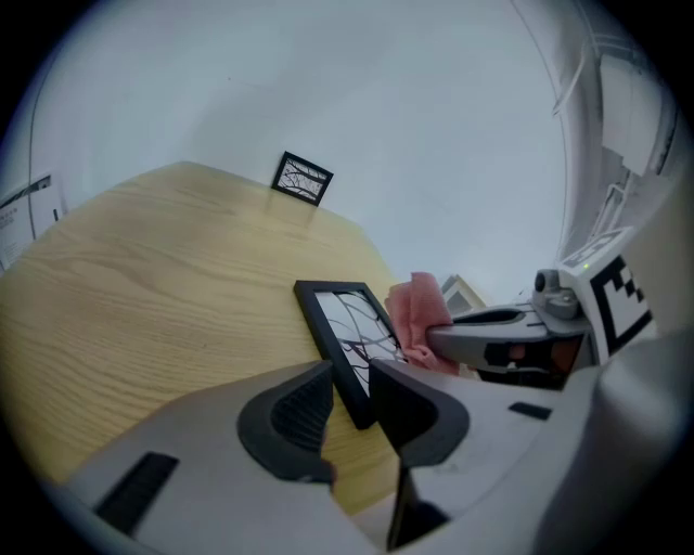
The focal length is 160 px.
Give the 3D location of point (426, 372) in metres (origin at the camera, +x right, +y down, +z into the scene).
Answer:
(0.042, 0.051, 0.076)

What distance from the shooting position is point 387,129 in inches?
14.89

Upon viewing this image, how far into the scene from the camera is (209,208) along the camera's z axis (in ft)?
0.66

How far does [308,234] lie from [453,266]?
0.92 metres

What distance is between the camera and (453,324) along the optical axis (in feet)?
0.43

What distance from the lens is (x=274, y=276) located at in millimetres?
180

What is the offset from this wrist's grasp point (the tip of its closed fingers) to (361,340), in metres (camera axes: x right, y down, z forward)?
(0.006, 0.013, 0.054)

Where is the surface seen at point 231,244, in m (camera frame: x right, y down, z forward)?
(-0.146, -0.042, 0.177)

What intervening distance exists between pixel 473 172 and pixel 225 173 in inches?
34.99

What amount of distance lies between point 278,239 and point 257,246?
0.146ft

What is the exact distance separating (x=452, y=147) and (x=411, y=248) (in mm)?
446

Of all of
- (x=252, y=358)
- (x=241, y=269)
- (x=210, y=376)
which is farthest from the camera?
(x=241, y=269)

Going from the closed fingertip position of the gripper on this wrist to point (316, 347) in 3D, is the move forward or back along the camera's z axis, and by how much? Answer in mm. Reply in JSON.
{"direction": "forward", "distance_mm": 32}

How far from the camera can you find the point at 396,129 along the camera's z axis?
38.1cm

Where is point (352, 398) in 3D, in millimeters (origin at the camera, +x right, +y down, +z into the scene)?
(3, 95, 112)

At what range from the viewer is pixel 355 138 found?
15.03 inches

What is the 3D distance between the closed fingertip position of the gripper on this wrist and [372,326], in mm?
83

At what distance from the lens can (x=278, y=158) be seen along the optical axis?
0.37 m

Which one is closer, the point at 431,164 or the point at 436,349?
the point at 436,349

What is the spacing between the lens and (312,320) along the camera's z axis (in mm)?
149

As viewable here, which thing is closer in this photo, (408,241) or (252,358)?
(252,358)

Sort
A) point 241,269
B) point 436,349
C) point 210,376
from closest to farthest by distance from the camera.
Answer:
point 210,376 → point 436,349 → point 241,269

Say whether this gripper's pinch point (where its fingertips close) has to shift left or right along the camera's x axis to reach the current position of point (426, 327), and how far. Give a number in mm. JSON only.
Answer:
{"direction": "right", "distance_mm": 67}

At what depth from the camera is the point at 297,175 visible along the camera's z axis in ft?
1.33

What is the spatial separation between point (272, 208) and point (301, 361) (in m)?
0.31

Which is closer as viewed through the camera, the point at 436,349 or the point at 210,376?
the point at 210,376

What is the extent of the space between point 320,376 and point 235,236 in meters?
0.20
